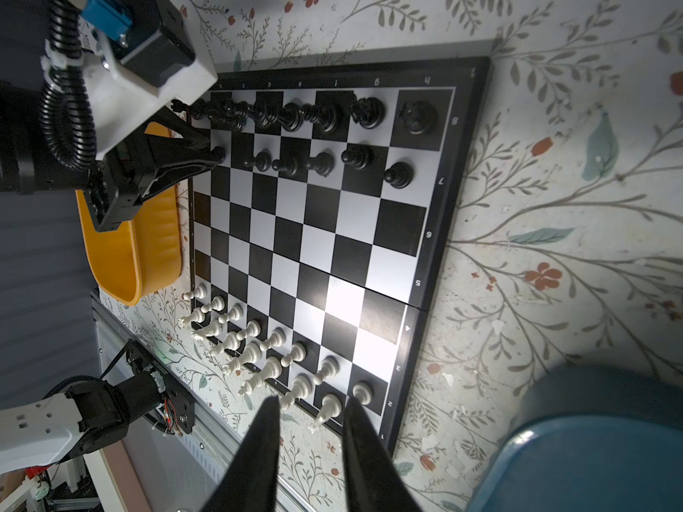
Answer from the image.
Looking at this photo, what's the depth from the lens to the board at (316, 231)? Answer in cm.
~23.4 cm
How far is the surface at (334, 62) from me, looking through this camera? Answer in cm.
~21.5 cm
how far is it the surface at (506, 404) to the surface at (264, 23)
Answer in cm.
~33.3 cm
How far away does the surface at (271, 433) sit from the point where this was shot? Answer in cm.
~7.5 cm
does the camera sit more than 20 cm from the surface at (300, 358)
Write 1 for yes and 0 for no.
1
